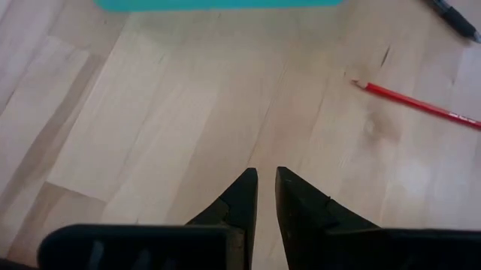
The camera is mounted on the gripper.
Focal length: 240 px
Operator: Would a 320 millimeters advance of the TCP along its approach vector fall short of the pen at (456, 21)?
A. No
B. Yes
Robot: A. No
Operator: Is the pen at (456, 21) to the gripper's left or to its right?
A. right
B. left
Robot: A. right
Operator: gripper has to go left to reach the red pencil?
A. No
B. Yes
Robot: A. No
Operator: How far away along the pointing direction is the red pencil from the gripper fingertips?
A. 105 millimeters
B. 234 millimeters
C. 157 millimeters
D. 348 millimeters
Robot: C. 157 millimeters
